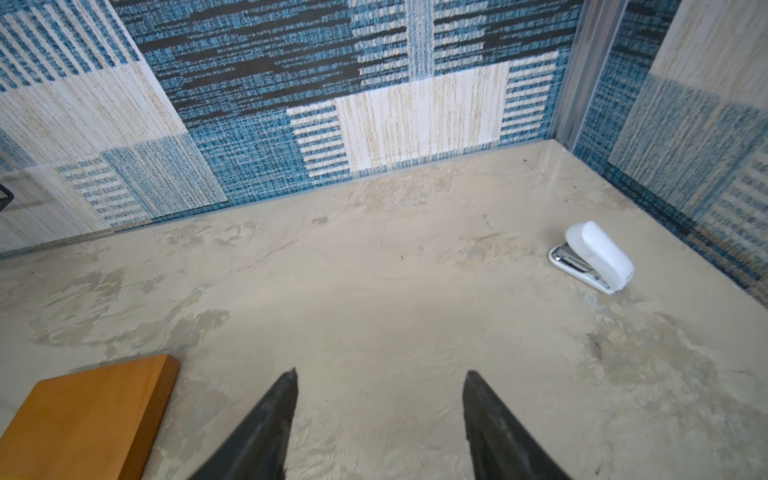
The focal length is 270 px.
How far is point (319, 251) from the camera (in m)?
0.33
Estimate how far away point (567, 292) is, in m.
0.25
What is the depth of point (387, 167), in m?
0.46
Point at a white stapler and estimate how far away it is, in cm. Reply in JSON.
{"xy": [594, 257], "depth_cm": 23.3}
